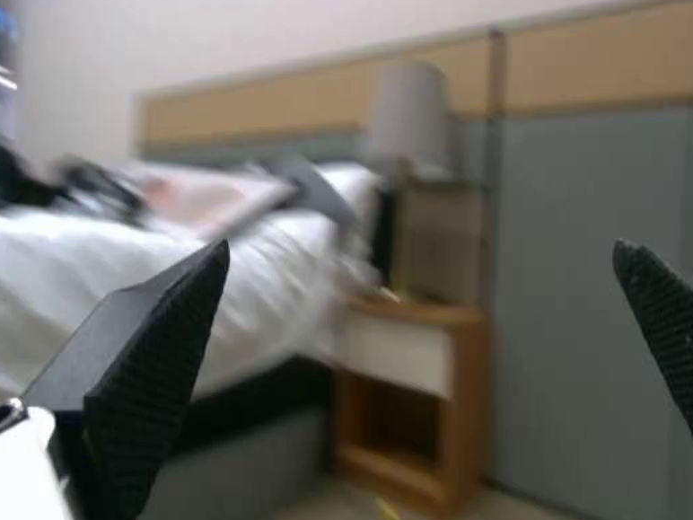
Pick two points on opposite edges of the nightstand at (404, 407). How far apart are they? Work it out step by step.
True size ~ 47.1 cm
Edges: (338, 404), (487, 413)
Apparent size = sqrt((487 - 338)**2 + (413 - 404)**2) = 149 px
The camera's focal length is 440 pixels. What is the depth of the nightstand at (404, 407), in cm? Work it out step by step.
Depth = focal length * true size / apparent size = 440 * 47.1 / 149 = 139.1 cm
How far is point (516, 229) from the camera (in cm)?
135.1
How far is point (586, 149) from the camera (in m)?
1.23
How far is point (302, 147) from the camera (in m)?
1.84
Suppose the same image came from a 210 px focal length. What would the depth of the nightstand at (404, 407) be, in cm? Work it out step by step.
Depth = focal length * true size / apparent size = 210 * 47.1 / 149 = 66.4 cm
